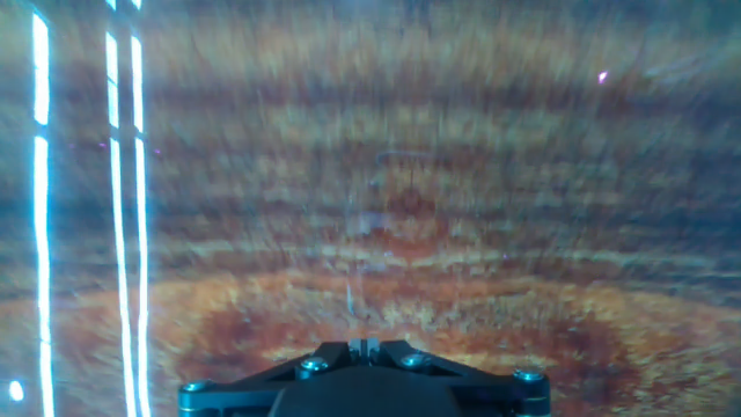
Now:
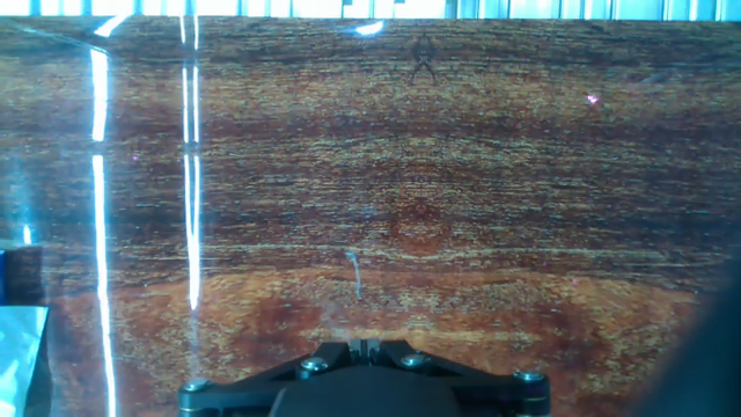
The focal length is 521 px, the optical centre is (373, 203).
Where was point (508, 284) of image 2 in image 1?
[518, 296]
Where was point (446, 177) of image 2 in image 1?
[443, 162]
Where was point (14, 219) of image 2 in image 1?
out of view
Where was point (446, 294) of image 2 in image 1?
[441, 308]
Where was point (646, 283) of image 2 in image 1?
[687, 297]
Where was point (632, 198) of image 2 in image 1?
[673, 191]
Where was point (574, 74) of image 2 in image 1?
[606, 31]
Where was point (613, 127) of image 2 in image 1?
[651, 102]
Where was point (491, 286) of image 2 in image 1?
[496, 299]
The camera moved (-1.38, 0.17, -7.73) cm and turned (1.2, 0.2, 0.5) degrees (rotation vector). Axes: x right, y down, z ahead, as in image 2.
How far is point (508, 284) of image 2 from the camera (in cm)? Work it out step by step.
Same point in image 1: (518, 296)
Lens distortion: small
With the camera's turn undone = (518, 296) rotated by (-1.2, -0.2, -0.5) degrees = (517, 306)
Disparity in y = 306 - 284 = 22 px
Pixels from centre = 306 - 203 = 103 px
Depth = (focal length · move down - pixels from centre · move ahead) / disparity = (521 · 0.17 - 103 · (-7.73)) / 22 = (88.57 - (-796.19)) / 22 = 884.76 / 22 = 40.2 cm
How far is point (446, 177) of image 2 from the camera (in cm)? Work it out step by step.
Same point in image 1: (443, 162)
Lens distortion: small
With the camera's turn undone = (443, 162) rotated by (-1.2, -0.2, -0.5) degrees = (441, 172)
Disparity in x = 441 - 446 = -5 px, too small to triangulate
Depth by eye ≈ 40.3 cm
